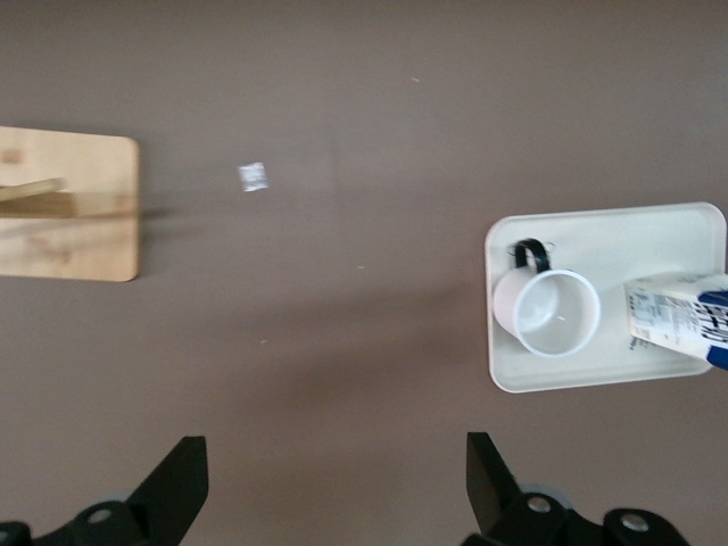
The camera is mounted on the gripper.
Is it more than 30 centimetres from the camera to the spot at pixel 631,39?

Yes.

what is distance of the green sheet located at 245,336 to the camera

Not in frame.

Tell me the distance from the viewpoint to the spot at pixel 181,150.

49.7 centimetres.

